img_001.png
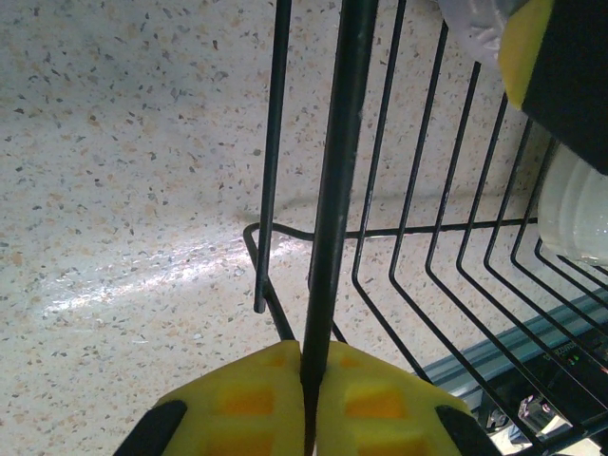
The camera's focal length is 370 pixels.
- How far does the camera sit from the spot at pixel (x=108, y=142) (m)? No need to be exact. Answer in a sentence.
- I'd say 0.15 m.
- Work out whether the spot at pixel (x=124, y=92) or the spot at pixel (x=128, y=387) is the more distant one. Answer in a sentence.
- The spot at pixel (x=128, y=387) is farther.
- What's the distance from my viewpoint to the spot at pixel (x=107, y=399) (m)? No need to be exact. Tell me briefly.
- Approximately 0.19 m.
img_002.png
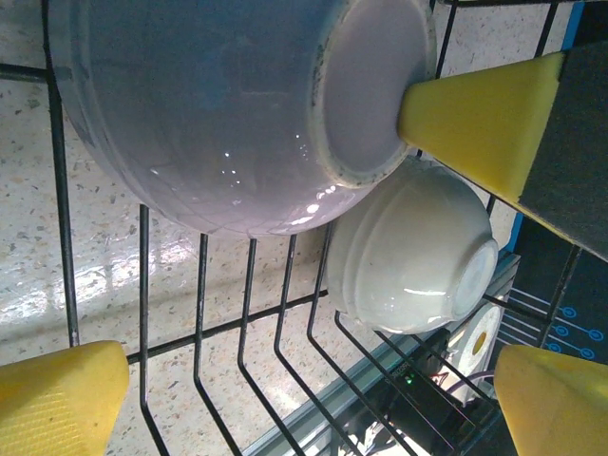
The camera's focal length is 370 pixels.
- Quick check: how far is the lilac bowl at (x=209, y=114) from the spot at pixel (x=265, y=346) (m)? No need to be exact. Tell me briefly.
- Somewhere around 0.19 m.
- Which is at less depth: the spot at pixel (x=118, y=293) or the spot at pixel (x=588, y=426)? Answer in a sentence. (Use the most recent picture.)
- The spot at pixel (x=588, y=426) is the nearer one.
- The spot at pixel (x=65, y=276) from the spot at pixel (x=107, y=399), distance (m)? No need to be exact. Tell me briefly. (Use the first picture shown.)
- About 0.07 m.
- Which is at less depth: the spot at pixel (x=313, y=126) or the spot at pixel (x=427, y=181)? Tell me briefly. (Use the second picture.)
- Should be the spot at pixel (x=313, y=126).
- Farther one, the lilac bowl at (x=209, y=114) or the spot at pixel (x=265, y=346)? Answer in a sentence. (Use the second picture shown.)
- The spot at pixel (x=265, y=346) is deeper.
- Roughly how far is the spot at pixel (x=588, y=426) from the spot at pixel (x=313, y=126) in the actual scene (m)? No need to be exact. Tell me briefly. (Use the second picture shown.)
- Somewhere around 0.08 m.
